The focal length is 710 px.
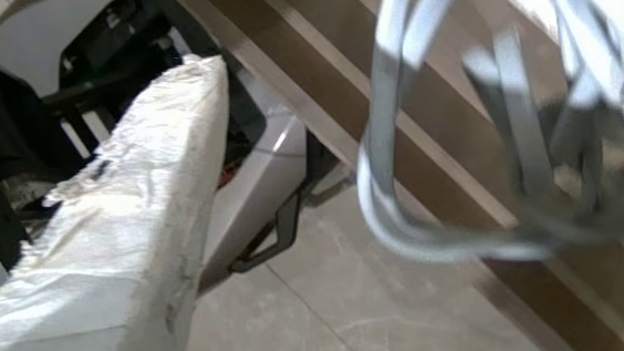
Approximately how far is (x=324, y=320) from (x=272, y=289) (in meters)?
0.11

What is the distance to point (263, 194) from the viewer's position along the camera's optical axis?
3.264 feet

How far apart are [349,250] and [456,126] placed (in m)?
0.55

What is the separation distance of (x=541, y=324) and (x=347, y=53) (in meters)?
0.35

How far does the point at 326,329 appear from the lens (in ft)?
4.36

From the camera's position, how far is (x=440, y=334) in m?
1.27

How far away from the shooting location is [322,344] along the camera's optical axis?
133.4 centimetres

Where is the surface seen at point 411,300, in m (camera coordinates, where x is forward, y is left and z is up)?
(1.279, -0.179, -0.222)

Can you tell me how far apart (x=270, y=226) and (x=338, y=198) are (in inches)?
10.39

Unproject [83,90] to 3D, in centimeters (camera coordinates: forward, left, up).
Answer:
(97.4, 30.4, 11.6)

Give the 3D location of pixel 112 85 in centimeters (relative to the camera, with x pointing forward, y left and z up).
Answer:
(100.4, 27.5, 12.6)

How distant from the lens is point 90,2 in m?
1.01

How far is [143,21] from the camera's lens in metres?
1.00

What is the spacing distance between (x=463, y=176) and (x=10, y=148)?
0.43 m

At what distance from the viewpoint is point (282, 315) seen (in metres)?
1.35

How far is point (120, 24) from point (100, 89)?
9.7 centimetres

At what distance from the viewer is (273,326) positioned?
1354 millimetres

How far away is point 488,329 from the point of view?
1.24 m
